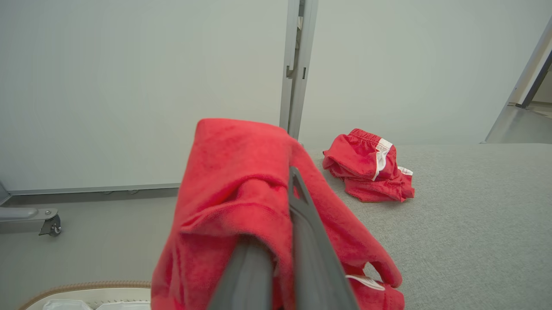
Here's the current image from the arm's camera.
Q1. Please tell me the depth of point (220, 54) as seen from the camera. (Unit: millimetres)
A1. 609 millimetres

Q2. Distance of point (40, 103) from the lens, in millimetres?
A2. 571 millimetres

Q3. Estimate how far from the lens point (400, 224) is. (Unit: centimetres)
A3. 29.9 centimetres

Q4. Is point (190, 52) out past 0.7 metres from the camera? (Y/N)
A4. N

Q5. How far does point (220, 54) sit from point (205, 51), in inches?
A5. 1.6 inches

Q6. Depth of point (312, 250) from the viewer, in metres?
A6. 0.066 metres

